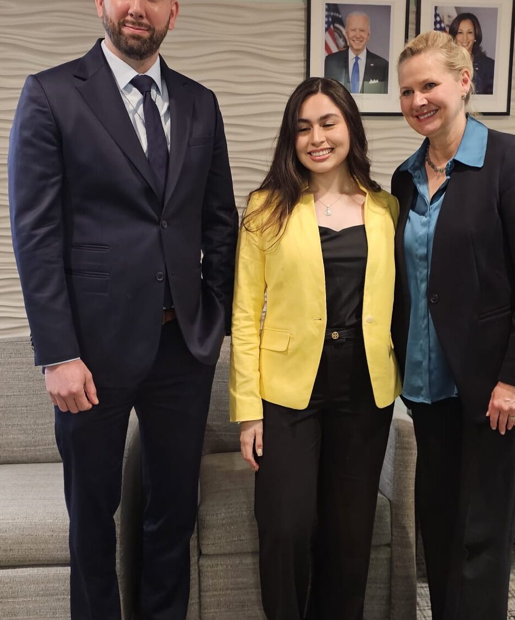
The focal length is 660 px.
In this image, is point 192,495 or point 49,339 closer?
point 49,339

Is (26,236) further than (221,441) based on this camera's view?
No

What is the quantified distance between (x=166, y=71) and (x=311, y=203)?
0.53m

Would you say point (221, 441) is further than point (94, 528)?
Yes

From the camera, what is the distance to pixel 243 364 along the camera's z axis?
68.0 inches

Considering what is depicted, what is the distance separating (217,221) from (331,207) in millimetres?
324

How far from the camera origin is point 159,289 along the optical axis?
64.9 inches

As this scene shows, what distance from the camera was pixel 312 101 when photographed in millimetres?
1682

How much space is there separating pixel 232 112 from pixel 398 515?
1626 millimetres

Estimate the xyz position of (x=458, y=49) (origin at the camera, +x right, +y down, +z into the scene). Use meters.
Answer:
(0.50, -0.65, 1.60)

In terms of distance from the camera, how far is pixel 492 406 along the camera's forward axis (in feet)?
5.17

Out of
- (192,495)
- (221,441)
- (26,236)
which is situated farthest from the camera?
(221,441)

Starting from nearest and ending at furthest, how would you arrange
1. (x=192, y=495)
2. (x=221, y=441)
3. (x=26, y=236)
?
(x=26, y=236), (x=192, y=495), (x=221, y=441)

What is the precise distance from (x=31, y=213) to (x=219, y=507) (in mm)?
1039

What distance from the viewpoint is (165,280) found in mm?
1674

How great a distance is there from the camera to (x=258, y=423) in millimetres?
1743

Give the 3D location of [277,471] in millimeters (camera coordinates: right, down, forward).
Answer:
(53, 415, 1711)

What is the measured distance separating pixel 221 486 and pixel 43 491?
555 millimetres

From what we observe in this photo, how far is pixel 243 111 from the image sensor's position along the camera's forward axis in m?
2.62

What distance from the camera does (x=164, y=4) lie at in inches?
64.1

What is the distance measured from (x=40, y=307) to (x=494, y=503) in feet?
3.93

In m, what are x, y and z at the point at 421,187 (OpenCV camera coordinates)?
(0.42, -0.32, 1.68)

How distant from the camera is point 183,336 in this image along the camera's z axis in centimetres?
173
